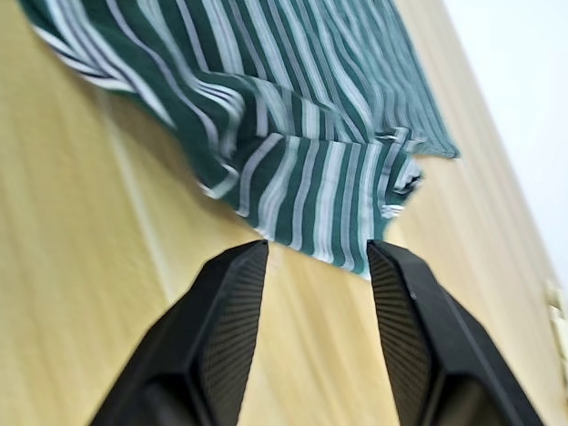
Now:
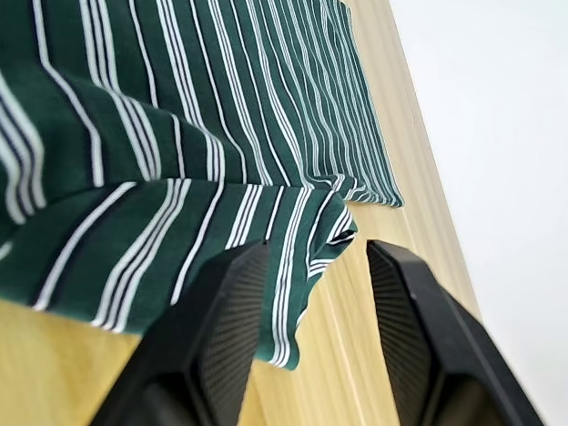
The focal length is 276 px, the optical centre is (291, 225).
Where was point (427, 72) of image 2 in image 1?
[474, 9]
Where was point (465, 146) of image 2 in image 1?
[527, 82]
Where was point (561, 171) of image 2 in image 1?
out of view
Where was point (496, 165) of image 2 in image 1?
[565, 97]
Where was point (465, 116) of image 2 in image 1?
[523, 50]
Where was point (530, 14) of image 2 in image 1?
out of view
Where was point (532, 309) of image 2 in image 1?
out of view
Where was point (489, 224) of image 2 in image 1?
[563, 165]
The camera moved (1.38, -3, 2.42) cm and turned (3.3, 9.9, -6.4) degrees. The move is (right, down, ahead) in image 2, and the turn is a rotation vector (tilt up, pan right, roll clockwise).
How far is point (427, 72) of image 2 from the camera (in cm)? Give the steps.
In image 1: (474, 9)
Lens distortion: small
With the camera's turn undone = (474, 9) rotated by (-3.3, -9.9, 6.4) degrees = (425, 68)
Shift in y = 68 - 72 = -4 px, too small to triangulate
Depth ≈ 66.0 cm
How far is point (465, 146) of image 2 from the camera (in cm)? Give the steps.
In image 1: (527, 82)
Lens distortion: small
With the camera's turn undone = (527, 82) rotated by (-3.3, -9.9, 6.4) degrees = (461, 138)
Shift in y = 138 - 146 = -8 px, too small to triangulate
Depth ≈ 64.2 cm
